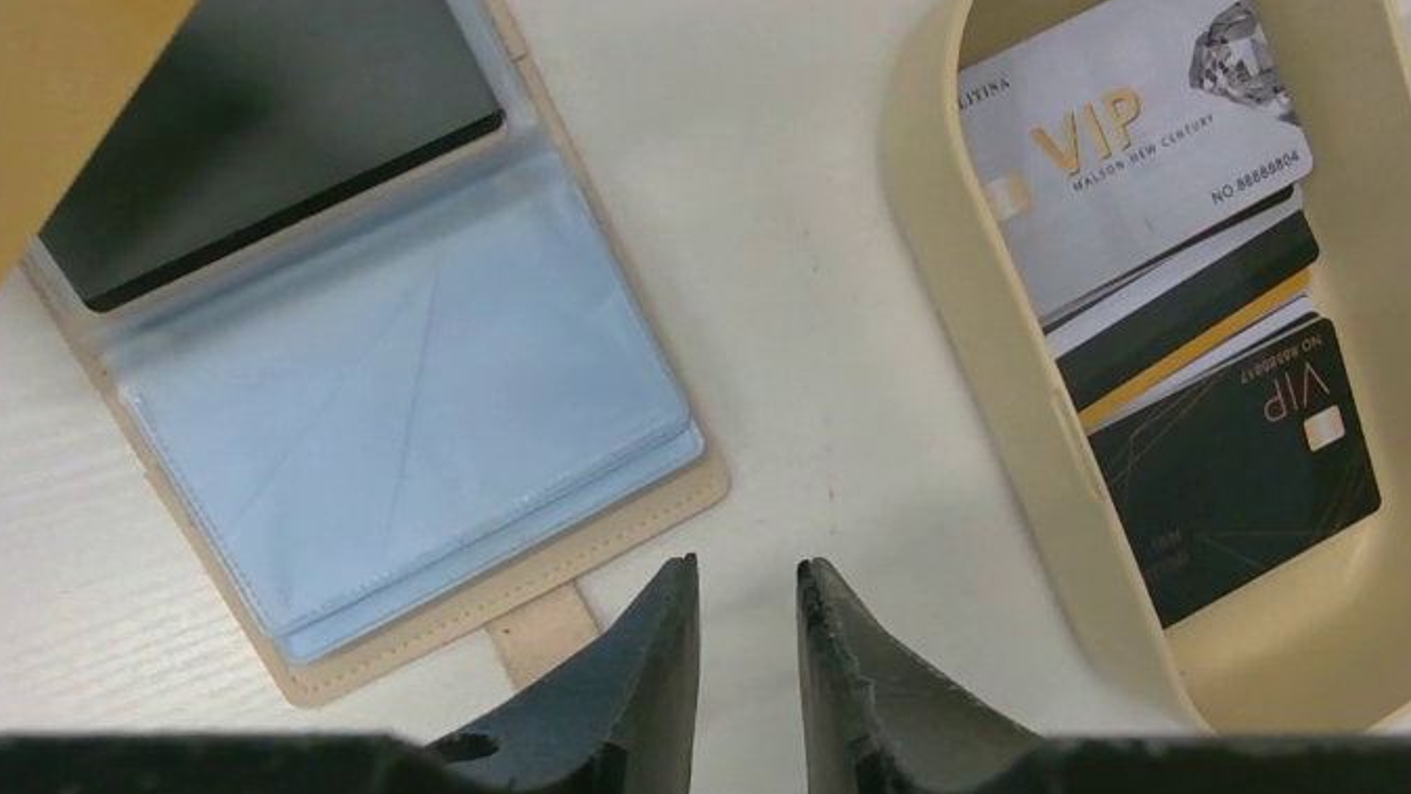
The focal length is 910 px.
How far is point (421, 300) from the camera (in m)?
0.179
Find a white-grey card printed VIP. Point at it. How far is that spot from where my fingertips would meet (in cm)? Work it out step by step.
Where the fingertips would meet: at (745, 574), depth: about 15.0 cm
White-grey card printed VIP: at (1133, 133), depth: about 19.6 cm
Ahead = object depth - fingertip depth = 19.6 - 15.0 = 4.6 cm
Right of the fingertips: about 8.4 cm
Down from the fingertips: about -9.1 cm
Straight-line distance = sqrt(ahead^2 + right^2 + down^2) = sqrt(4.6^2 + 8.4^2 + (-9.1)^2) = 13.2 cm
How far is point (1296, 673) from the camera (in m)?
0.225
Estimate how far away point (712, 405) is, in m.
0.202
